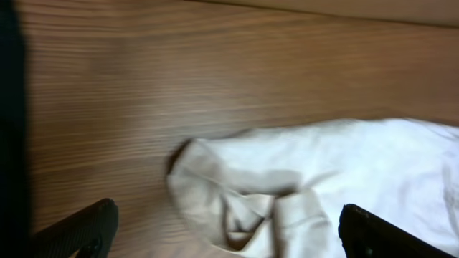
Project the fingertip-to-cream cloth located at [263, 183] vector onto the approach axis: how long is it? Roughly is fine. Answer: Around 0.14 m
Which way must you shift to be aligned with the cream cloth: left or right? Answer: Right
